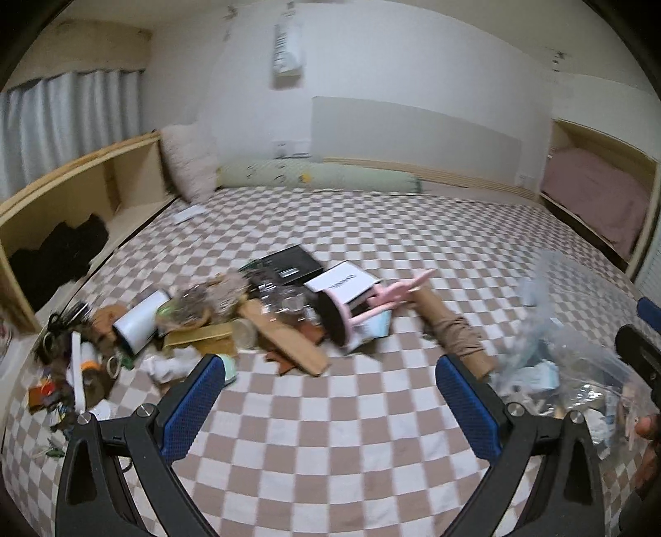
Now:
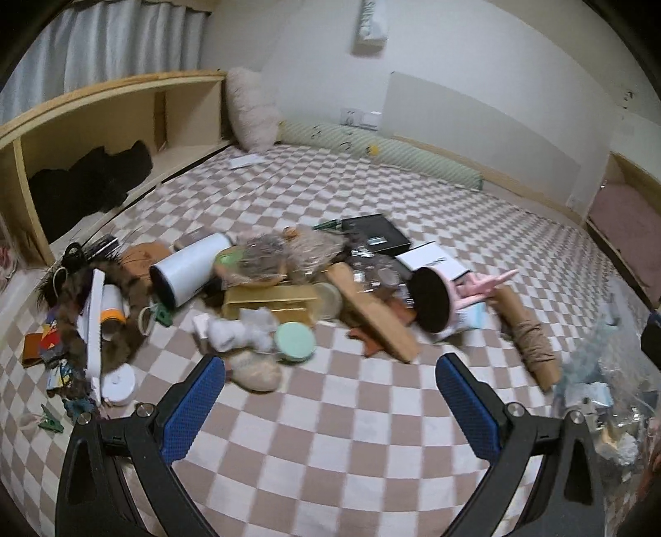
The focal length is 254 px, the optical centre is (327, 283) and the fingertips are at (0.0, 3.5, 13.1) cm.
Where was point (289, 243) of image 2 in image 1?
[211, 290]
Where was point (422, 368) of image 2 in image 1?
[332, 379]
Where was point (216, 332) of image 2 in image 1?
[158, 369]
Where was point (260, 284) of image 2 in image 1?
[186, 328]
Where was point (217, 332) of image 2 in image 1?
[158, 369]
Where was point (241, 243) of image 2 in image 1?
[176, 296]
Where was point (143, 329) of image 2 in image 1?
[112, 373]
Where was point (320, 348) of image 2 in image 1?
[242, 372]
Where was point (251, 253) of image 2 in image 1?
[181, 304]
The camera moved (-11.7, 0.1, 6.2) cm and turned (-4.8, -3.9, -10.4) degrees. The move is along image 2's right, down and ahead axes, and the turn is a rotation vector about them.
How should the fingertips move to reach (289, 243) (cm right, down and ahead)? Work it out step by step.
Match in image 1: (211, 290)
Lens distortion: too large to triangulate
Estimated depth ≈ 36.0 cm
Right of the camera ≈ -5.5 cm
Down from the camera ≈ -5.8 cm
Offset = (right, down, depth) - fingertips = (-5.5, -5.8, 36.0) - (0.0, 3.5, 13.1) = (-5.5, -9.3, 22.9) cm
Is that point where the fingertips would close? no
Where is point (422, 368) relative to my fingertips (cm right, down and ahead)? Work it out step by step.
Match in image 1: (332, 379)
Lens distortion: too large to triangulate
Estimated depth ≈ 30.3 cm
Right of the camera ≈ 12.4 cm
Down from the camera ≈ 11.1 cm
Offset = (right, down, depth) - fingertips = (12.4, 11.1, 30.3) - (0.0, 3.5, 13.1) = (12.4, 7.6, 17.2) cm
Is that point where the fingertips would close? no
